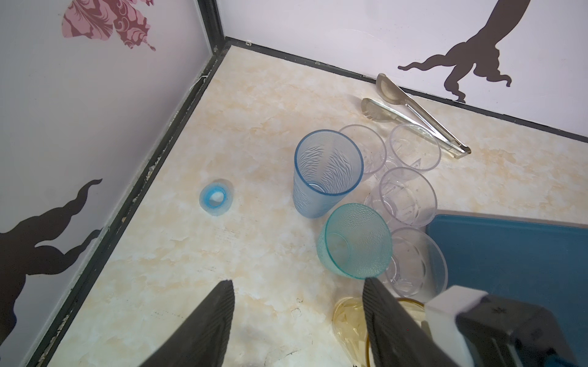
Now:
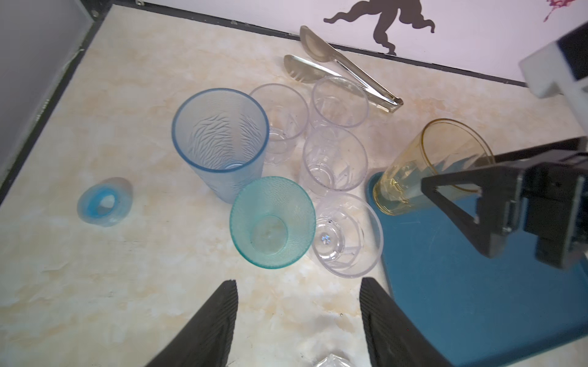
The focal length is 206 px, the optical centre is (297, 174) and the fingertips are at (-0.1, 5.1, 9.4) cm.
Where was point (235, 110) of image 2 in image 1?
[330, 145]
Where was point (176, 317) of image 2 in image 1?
[256, 300]
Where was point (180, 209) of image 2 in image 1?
[266, 213]
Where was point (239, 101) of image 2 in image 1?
[338, 140]
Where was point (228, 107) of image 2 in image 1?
[327, 142]
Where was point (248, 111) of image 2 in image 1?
[343, 149]
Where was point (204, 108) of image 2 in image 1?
[312, 142]
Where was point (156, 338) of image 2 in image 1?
[240, 312]
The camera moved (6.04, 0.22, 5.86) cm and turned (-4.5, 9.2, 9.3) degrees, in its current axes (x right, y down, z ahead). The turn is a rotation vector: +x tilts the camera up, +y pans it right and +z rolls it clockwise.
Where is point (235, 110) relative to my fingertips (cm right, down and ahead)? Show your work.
Match in image 1: (330, 145)
Lens distortion: small
Corrected for the turn = (330, 145) rotated by (4.5, -9.2, -9.3) degrees = (291, 126)
Parallax in x = 291 − 235 = 56 px
Pixels from centre = 291 − 297 = -6 px
Depth = (focal length × move right − pixels from centre × move ahead) / parallax = (206 × 6.04 − (-6) × 5.86) / 56 = (1244.24 − (-35.16)) / 56 = 1279.4 / 56 = 22.8 cm
Right of the camera ≈ -6.9 cm
Down from the camera ≈ -6.7 cm
From the fingertips = (right, down, depth) − fingertips = (-6.9, -6.7, 22.8) − (-0.1, 5.1, 9.4) = (-6.8, -11.8, 13.4) cm
Is that point where the fingertips would close? no
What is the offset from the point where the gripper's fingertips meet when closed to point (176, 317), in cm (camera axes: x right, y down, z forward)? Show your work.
Match in image 1: (256, 300)
Lens distortion: small
Corrected for the turn = (256, 300) rotated by (4.5, -9.2, -9.3) degrees = (243, 290)
Parallax in x = 243 − 176 = 67 px
Pixels from centre = 243 − 297 = -54 px
Depth = (focal length × move right − pixels from centre × move ahead) / parallax = (206 × 6.04 − (-54) × 5.86) / 67 = (1244.24 − (-316.44)) / 67 = 1560.68 / 67 = 23.3 cm
Right of the camera ≈ -13.8 cm
Down from the camera ≈ 15.2 cm
From the fingertips = (right, down, depth) − fingertips = (-13.8, 15.2, 23.3) − (-0.1, 5.1, 9.4) = (-13.7, 10.1, 13.9) cm
Is that point where the fingertips would close? no
